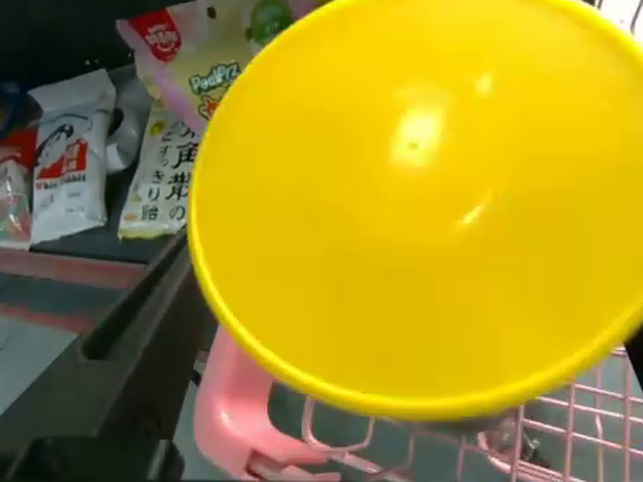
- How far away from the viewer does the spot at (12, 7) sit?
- ~66.3 centimeters
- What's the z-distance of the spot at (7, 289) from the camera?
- ~135.4 centimeters
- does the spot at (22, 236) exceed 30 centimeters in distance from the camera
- yes
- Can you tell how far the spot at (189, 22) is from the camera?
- ~34.9 centimeters
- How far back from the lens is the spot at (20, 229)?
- ~65.9 centimeters
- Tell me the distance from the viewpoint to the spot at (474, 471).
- ~72.5 centimeters
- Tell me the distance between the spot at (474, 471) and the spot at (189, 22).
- ~73.2 centimeters
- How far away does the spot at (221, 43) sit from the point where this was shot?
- ~34.2 centimeters
